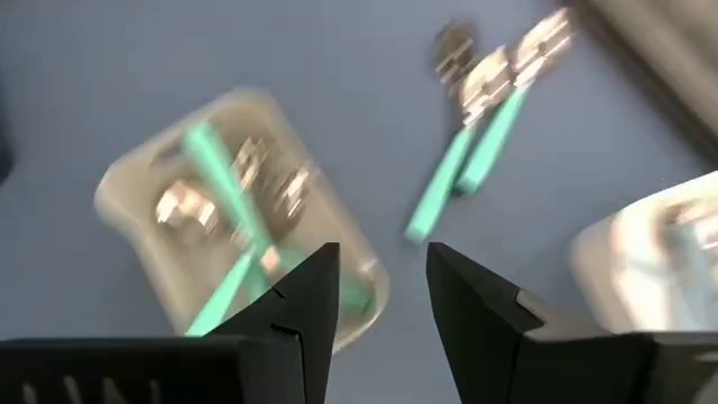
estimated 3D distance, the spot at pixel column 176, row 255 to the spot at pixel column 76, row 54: 26 cm
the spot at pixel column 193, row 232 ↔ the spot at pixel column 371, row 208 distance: 16 cm
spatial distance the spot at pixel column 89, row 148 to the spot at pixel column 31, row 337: 18 cm
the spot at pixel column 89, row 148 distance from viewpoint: 36 cm
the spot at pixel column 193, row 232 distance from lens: 33 cm
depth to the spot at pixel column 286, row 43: 38 cm
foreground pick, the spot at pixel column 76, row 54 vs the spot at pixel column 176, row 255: the spot at pixel column 176, row 255
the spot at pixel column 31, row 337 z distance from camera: 31 cm
